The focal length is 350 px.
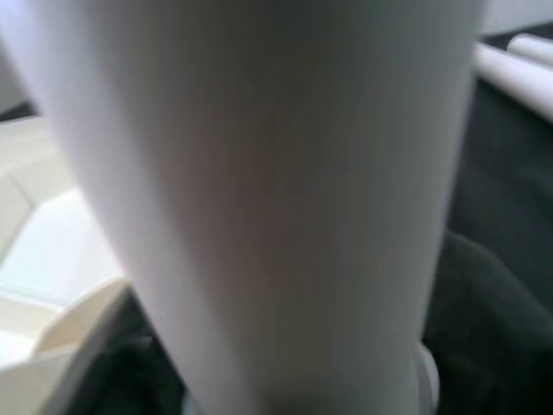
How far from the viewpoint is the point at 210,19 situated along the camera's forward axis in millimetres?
39

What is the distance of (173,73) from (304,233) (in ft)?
0.087

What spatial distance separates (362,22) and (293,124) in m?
0.014

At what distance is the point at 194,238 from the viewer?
2.02 inches

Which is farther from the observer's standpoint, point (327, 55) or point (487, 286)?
point (487, 286)

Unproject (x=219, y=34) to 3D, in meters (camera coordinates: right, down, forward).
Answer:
(-0.006, -0.019, 0.039)

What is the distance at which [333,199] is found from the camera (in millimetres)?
48

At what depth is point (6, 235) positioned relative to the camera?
0.892 ft

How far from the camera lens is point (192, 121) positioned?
0.043 metres

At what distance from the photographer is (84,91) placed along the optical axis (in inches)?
1.98

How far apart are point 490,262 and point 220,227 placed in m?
0.052

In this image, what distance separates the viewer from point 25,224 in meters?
0.283

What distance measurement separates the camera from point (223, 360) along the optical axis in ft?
0.201

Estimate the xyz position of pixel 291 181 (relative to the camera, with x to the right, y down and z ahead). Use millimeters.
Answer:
(2, -3, 46)

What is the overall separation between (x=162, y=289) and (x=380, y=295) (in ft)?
0.120

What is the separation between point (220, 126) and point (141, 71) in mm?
13

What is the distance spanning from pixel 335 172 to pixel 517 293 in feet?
0.144

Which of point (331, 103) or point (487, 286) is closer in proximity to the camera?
point (331, 103)

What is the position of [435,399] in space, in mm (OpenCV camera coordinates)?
(29, 36, 64)

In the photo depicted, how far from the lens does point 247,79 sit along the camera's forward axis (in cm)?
4.1
